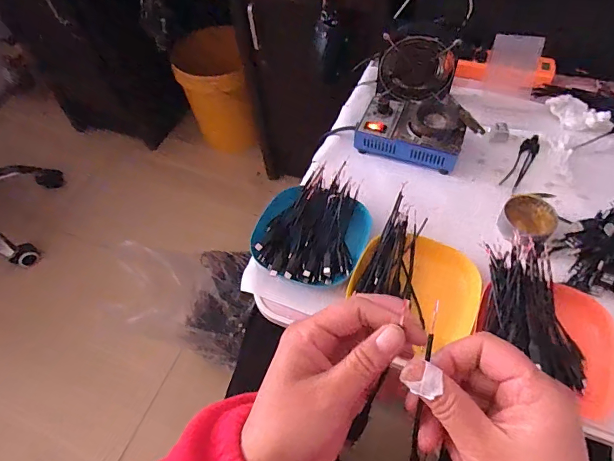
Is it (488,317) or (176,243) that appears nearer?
(488,317)

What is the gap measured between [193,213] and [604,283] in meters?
1.269

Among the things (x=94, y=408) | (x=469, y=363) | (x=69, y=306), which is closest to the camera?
(x=469, y=363)

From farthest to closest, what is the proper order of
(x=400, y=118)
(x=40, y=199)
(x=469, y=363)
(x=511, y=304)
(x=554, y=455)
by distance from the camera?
(x=40, y=199) → (x=400, y=118) → (x=511, y=304) → (x=469, y=363) → (x=554, y=455)

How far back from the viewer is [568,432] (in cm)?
20.5

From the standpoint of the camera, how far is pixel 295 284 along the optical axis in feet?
1.617

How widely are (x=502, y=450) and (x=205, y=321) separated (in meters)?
0.761

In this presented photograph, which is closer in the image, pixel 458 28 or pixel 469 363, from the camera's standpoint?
pixel 469 363

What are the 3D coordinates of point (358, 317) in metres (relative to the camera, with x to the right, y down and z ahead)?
(0.032, 0.054, 0.257)

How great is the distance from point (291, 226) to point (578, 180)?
418 mm

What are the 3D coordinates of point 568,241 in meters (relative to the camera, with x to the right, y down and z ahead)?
(0.319, 0.013, 0.496)

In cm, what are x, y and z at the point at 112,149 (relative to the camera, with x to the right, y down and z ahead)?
(-61.9, -26.0, 132.7)

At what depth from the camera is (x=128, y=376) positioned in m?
1.615

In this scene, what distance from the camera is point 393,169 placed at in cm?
60.2

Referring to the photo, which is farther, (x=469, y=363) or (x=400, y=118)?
(x=400, y=118)

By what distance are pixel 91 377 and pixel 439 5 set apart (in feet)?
5.329

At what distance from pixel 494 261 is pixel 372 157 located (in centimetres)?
24.6

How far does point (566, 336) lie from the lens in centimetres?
43.3

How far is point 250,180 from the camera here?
1499 millimetres

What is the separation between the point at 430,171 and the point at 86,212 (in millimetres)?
1155

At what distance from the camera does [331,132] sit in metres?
0.662

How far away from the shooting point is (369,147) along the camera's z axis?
0.612 meters

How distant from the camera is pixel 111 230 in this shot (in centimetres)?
139.8
